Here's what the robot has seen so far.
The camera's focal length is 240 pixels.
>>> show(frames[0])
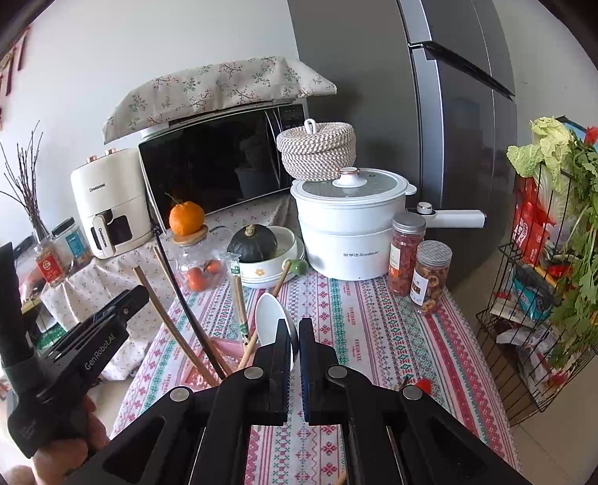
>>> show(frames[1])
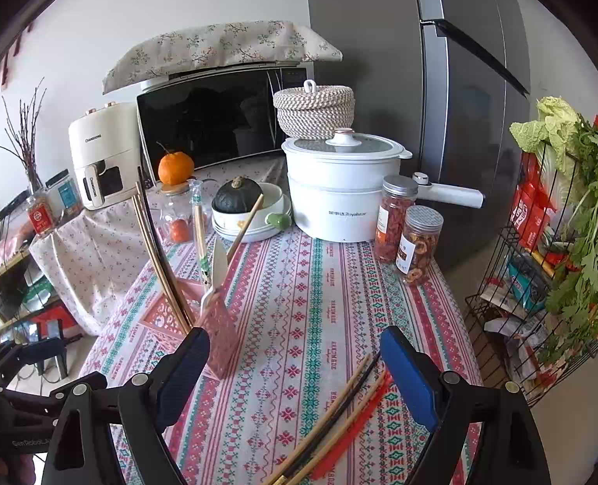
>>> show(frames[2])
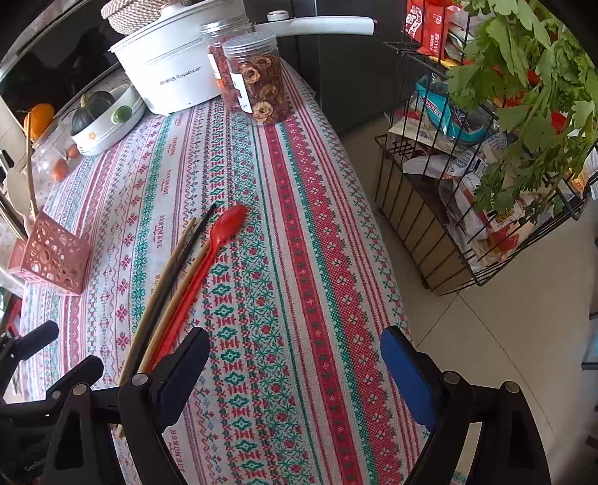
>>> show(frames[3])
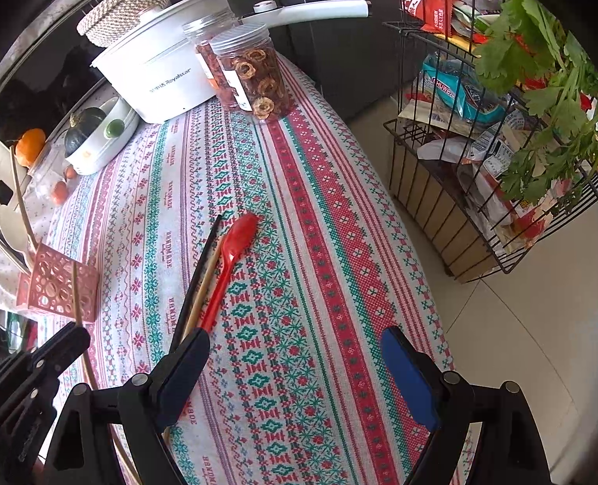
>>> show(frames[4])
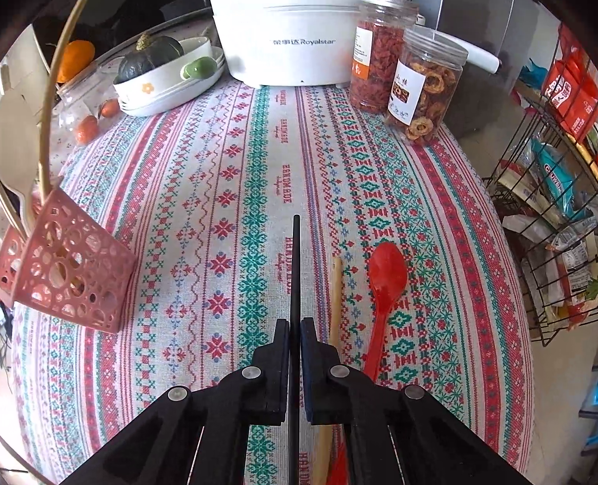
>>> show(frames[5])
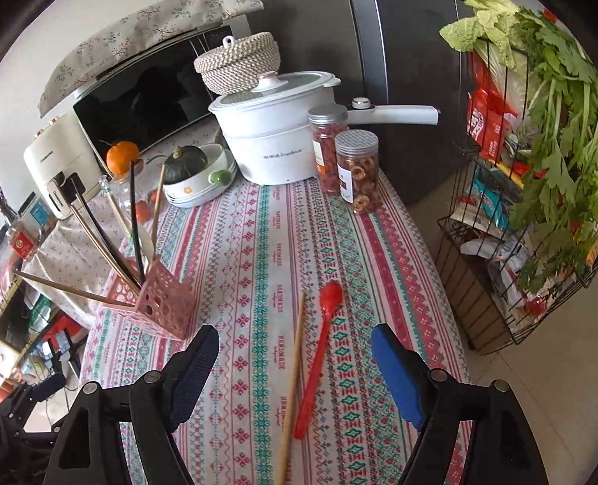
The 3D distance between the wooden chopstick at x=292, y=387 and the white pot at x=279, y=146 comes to 34.4cm.
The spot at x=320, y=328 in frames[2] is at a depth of 16.1cm.
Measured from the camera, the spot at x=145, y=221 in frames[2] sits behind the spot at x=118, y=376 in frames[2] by 7.9cm.
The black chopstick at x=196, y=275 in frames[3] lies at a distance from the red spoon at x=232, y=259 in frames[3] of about 3.7cm.
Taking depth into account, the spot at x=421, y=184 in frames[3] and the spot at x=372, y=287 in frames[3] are 28.5cm apart.
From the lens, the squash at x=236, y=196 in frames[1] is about 44.6cm away.
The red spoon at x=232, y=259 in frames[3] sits 18.5cm from the camera.
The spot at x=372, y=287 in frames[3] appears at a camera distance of 15.4cm.
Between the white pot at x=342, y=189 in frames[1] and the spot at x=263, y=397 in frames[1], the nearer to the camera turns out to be the spot at x=263, y=397 in frames[1].
